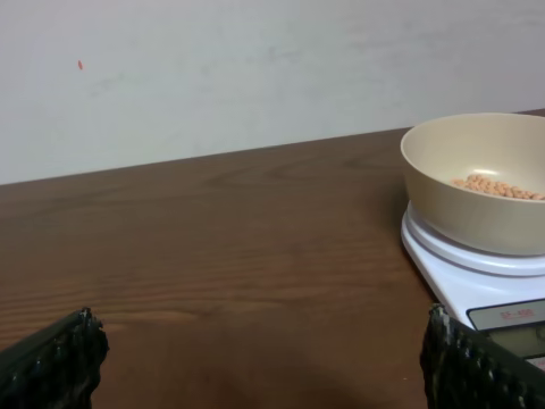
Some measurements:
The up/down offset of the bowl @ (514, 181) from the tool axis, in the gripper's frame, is 65 mm down.
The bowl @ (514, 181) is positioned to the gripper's right.
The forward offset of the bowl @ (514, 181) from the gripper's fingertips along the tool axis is 263 mm.
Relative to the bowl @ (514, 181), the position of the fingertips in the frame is lower.
